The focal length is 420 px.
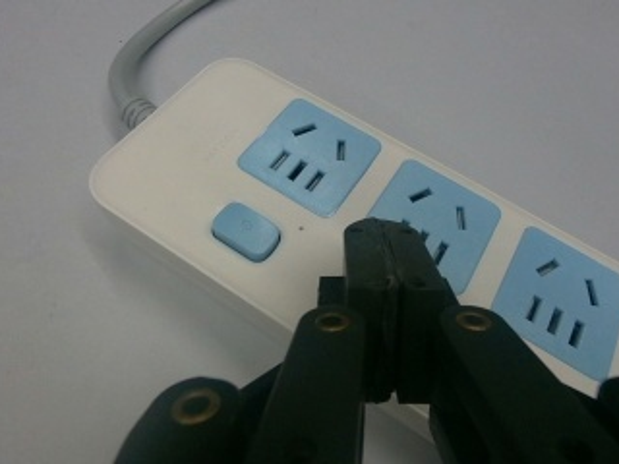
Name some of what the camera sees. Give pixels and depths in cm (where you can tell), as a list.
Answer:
- blue switch button (246, 232): 11.5 cm
- pale table (18, 368): 12.6 cm
- grey cable (138, 58)
- white power strip (173, 124): 13.4 cm

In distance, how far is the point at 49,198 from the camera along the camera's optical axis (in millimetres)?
152

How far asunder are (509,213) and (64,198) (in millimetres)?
149

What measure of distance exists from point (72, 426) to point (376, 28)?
20.0cm

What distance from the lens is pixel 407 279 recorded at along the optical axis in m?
0.076

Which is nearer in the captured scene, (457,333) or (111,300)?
(457,333)

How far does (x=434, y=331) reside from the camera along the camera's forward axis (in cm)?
7.1

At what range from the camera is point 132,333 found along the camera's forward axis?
0.132 metres

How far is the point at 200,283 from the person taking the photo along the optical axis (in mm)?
123

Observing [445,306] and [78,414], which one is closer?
[445,306]

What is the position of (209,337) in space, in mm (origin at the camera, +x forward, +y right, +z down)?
(132, -30, 33)

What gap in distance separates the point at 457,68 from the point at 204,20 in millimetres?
121

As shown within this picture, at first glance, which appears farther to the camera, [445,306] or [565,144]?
[565,144]

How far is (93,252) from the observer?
14.4cm

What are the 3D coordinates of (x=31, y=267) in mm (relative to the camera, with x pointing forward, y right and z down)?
(140, -88, 11)

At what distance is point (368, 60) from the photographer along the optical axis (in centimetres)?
19.3

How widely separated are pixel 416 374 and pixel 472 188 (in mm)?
73

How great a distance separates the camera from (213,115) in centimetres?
13.6
